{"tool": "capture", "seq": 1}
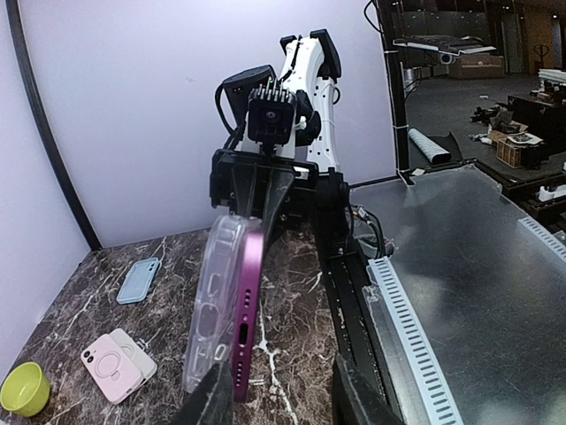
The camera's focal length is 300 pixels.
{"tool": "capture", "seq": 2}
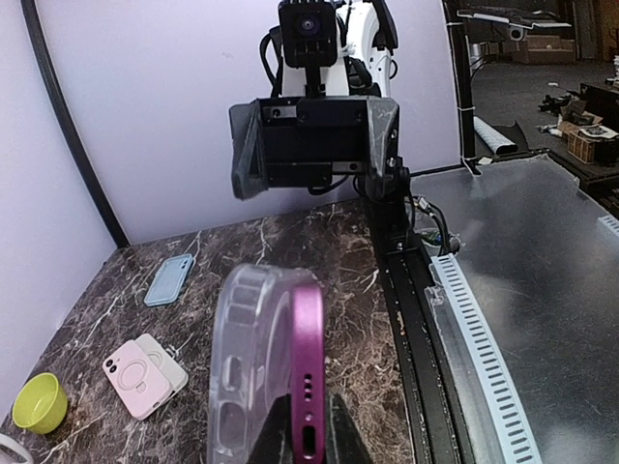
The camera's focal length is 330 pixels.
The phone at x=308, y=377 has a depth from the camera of 66mm.
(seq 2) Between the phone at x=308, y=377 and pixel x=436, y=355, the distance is 363mm.
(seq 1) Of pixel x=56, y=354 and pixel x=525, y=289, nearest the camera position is pixel x=525, y=289.
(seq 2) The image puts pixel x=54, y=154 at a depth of 706mm.
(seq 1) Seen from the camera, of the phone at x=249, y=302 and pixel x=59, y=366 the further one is pixel x=59, y=366.
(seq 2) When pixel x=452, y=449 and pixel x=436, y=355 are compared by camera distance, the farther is pixel x=436, y=355.
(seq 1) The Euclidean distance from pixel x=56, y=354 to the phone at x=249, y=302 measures 640mm.
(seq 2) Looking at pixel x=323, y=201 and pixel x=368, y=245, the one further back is pixel x=323, y=201.
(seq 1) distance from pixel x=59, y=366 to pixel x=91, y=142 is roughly 625mm
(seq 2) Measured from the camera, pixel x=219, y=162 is 807mm away.
